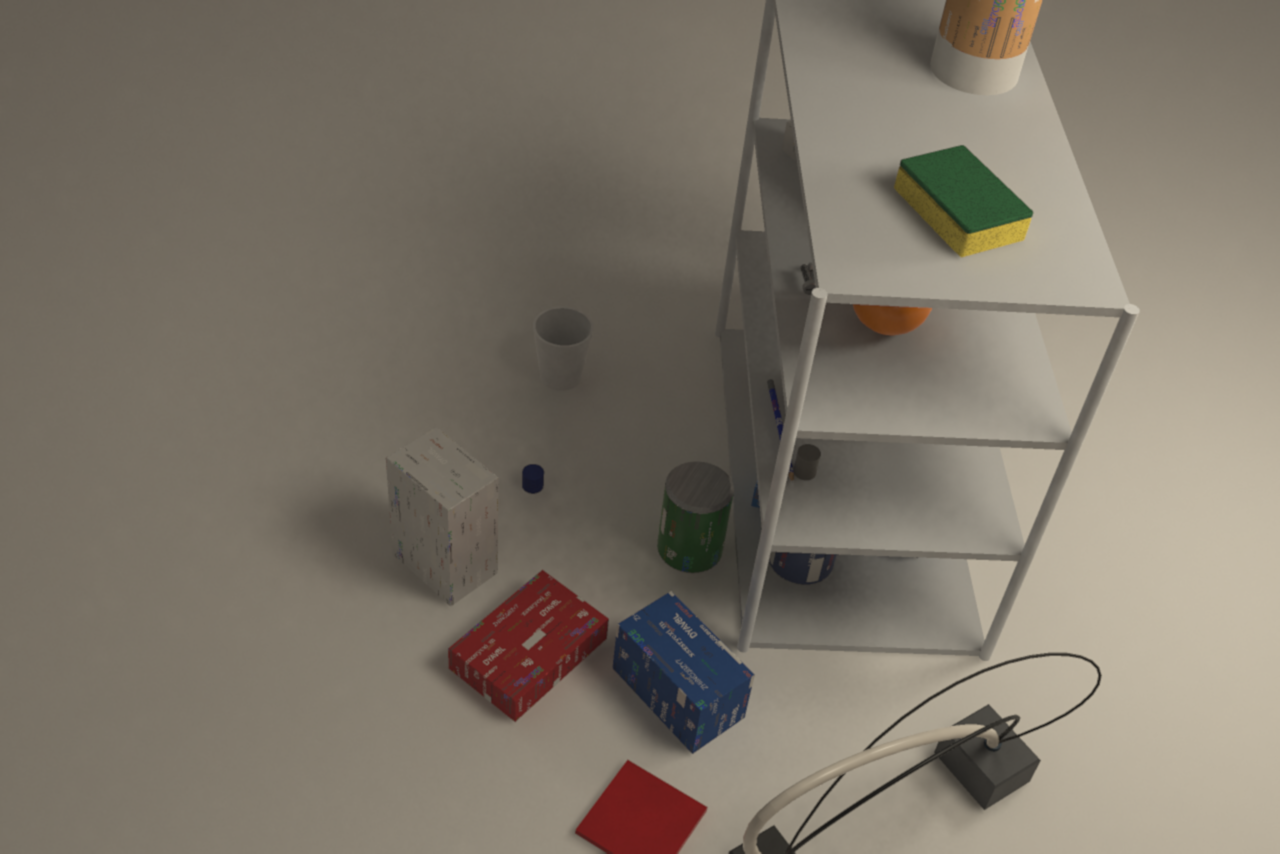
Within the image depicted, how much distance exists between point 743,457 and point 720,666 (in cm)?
35.9

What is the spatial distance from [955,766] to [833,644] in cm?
18.1

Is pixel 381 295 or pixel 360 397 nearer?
pixel 360 397

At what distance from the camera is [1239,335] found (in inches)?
76.84

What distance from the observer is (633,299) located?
1908 mm

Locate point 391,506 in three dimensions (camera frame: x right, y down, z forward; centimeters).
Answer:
(-26.2, 8.4, 151.5)

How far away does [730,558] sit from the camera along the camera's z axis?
1.61 metres

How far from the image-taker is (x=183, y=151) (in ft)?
6.75

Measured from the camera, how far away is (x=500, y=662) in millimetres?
1445

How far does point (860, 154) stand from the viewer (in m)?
1.32

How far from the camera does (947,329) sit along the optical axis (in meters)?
1.40

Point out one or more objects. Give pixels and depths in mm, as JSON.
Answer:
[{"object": "can", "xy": [694, 516], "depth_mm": 1518}, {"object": "bolt", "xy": [807, 280], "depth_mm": 1422}]

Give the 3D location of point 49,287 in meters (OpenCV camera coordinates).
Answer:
(-0.754, -0.178, 1.837)

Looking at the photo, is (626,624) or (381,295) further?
(381,295)

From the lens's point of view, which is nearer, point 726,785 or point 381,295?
point 726,785

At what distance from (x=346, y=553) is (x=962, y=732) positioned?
2.249ft

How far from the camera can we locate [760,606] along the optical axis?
155.4 cm

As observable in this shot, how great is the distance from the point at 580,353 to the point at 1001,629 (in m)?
0.59
